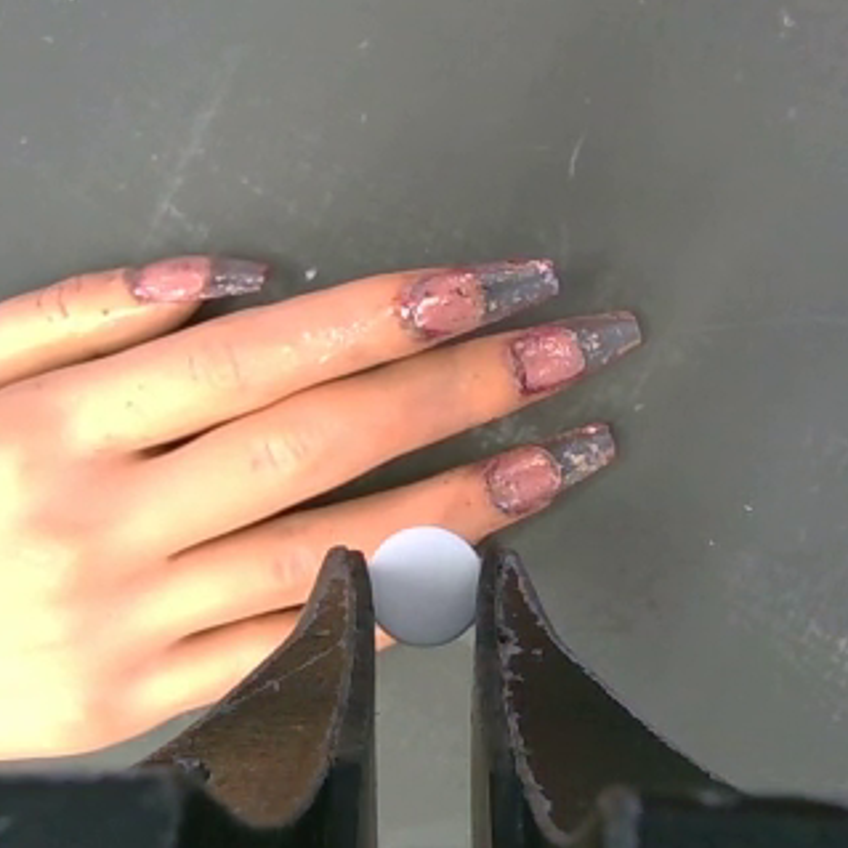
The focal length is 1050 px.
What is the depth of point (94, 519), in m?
0.181
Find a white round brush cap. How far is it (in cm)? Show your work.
Pixel: (426, 578)
Opposite edges: (424, 527), (424, 644)
Size in the image = 644 - 527 = 117 px
Physical size ≈ 1.5 cm
Depth = focal length · physical size / size in the image = 1050 · 1.5 / 117 = 13.5 cm
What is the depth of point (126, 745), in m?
0.214
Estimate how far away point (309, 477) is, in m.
0.178
